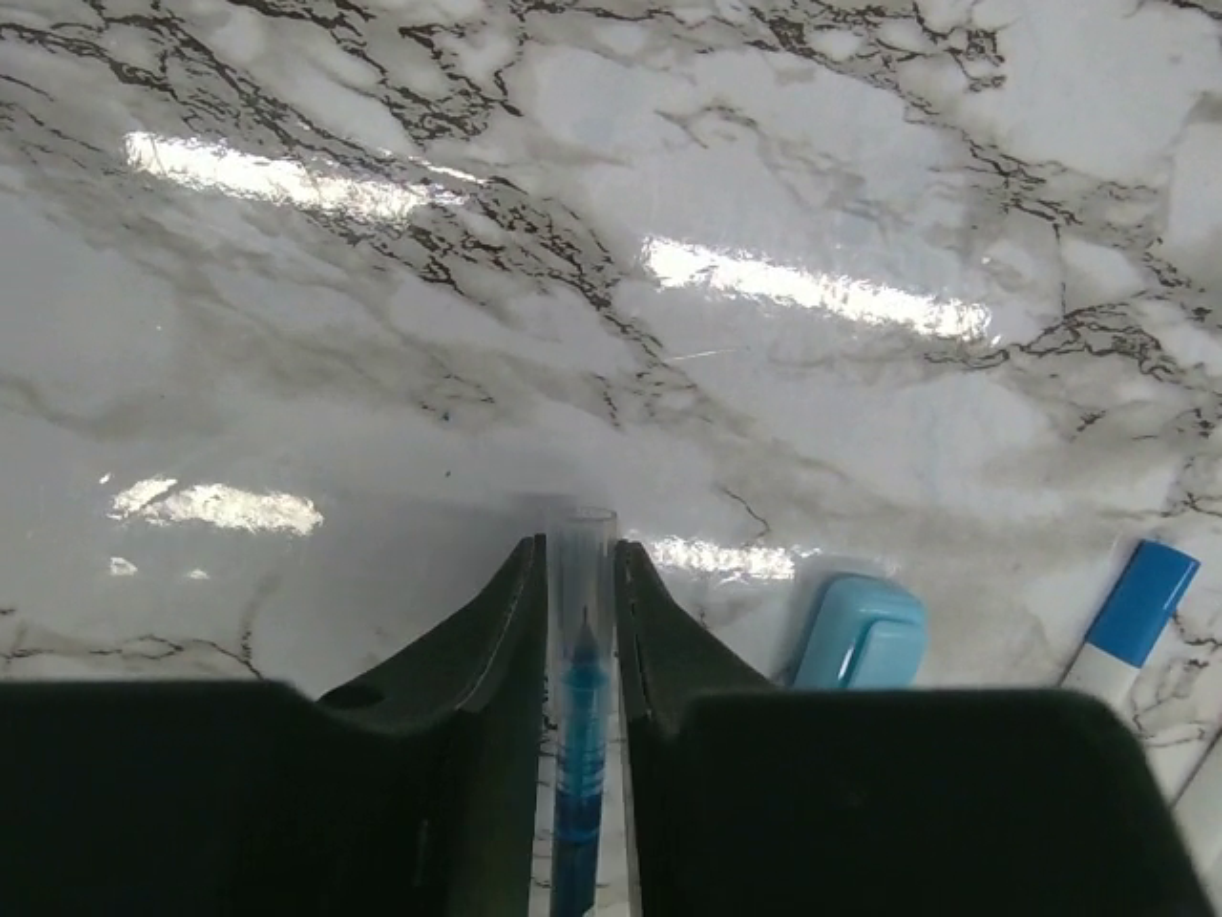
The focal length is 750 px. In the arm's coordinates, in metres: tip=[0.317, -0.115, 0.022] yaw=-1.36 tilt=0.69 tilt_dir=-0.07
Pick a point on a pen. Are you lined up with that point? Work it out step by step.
Pen: at (579, 707)
Where the gripper would land, going straight down: (580, 555)
Gap right in the picture ~ -0.004 m
Gap up in the picture ~ -0.025 m
Picture right, in the arm's axes = (cos(yaw), sin(yaw)) = (cos(-1.36), sin(-1.36)) = (0.209, -0.978)
Picture up, in the arm's axes = (-sin(yaw), cos(yaw)) = (0.978, 0.209)
Move = gap right * picture right + gap up * picture up = -0.004 * (0.209, -0.978) + (-0.025) * (0.978, 0.209) = (-0.025, -0.001) m
Goal = tip + move = (0.317, -0.115) + (-0.025, -0.001) = (0.292, -0.116) m
Distance to move = sqrt((-0.025)**2 + (-0.001)**2) = 0.025 m
Lined up (within 0.02 m)? 0.025 >= 0.02, so no
